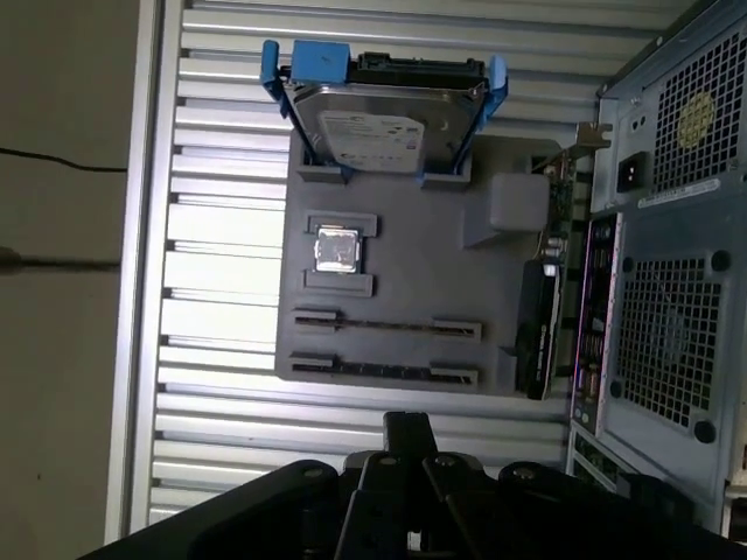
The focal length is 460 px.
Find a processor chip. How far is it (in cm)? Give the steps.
Pixel: (339, 244)
Edges: (314, 250), (360, 250)
Apparent size = 360 - 314 = 46 px
Actual size ≈ 3.5 cm
Distance from the camera = focal length * actual size / apparent size = 460 * 3.5 / 46 = 35.0 cm
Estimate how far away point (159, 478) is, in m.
0.38
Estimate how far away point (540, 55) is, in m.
0.37
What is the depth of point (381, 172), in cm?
36.4
